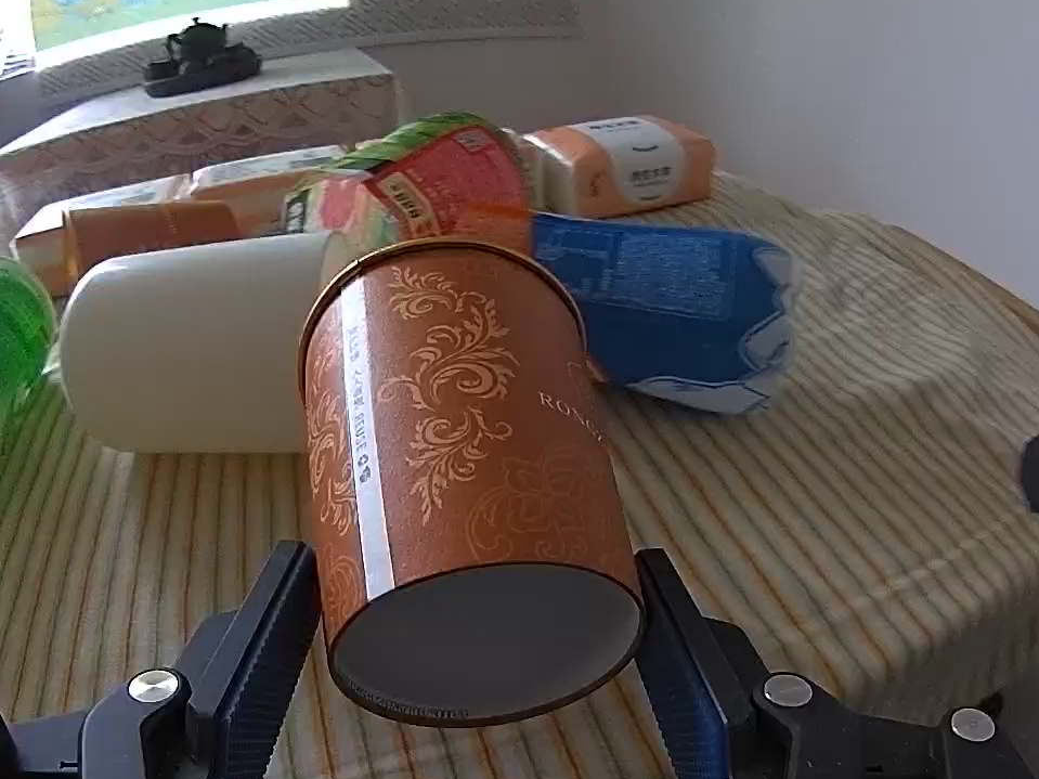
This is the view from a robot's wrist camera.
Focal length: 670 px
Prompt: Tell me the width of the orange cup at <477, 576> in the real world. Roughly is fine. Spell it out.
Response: Two inches

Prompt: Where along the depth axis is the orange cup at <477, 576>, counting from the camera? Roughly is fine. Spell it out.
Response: Four inches

